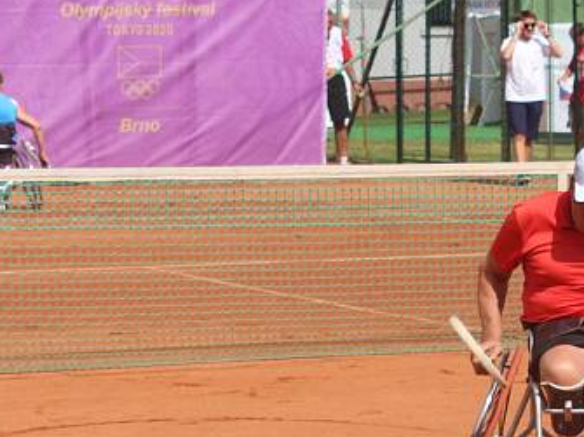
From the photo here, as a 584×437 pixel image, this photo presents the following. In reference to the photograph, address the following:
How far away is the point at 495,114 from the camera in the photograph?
1439 inches

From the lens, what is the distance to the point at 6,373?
11153 millimetres

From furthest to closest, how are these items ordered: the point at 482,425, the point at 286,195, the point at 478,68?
the point at 478,68 > the point at 286,195 > the point at 482,425

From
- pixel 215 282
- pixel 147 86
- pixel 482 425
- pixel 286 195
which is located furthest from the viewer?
pixel 147 86

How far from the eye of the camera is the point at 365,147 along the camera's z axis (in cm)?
2797

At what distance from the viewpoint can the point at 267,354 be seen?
38.8 feet

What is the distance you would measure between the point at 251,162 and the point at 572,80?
4.53 metres

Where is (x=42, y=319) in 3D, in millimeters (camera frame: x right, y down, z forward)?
(-1473, 598, 12953)

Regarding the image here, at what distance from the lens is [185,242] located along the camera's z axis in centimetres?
1646

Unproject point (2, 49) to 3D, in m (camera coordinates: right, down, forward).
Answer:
(-2.85, -1.67, 21.57)

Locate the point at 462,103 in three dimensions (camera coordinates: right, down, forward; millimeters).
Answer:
(1847, -1246, 23964)

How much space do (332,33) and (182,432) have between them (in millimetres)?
15078

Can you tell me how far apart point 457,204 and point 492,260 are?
954 cm

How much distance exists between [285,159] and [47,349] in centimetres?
1067

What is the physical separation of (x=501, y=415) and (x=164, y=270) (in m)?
7.18

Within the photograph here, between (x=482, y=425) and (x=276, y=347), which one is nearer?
(x=482, y=425)

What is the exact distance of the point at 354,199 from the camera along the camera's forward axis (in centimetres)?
1910

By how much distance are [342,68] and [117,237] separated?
7323mm

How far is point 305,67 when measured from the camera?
22.5 meters

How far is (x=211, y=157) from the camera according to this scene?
22.2m

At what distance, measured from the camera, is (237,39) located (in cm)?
2231

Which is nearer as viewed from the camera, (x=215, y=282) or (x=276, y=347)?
(x=276, y=347)
